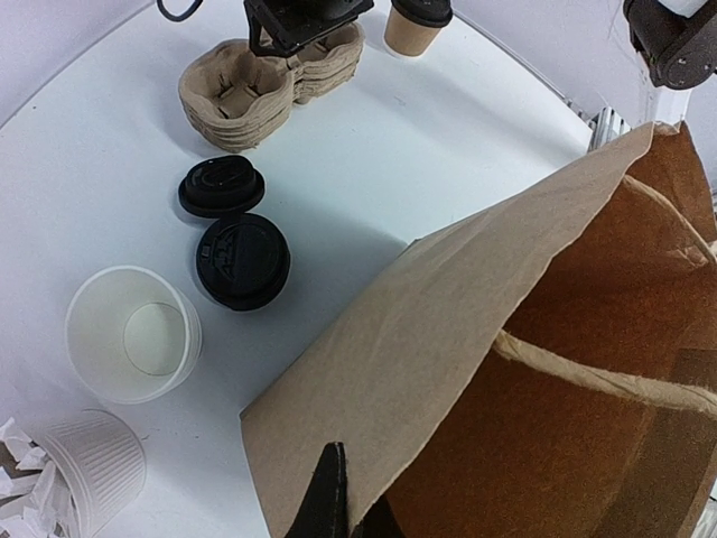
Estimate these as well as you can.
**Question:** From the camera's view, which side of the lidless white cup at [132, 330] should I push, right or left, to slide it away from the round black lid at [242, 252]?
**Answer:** Right.

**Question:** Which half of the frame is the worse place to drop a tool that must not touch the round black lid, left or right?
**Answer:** Left.

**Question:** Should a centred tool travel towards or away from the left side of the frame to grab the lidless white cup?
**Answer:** Towards.

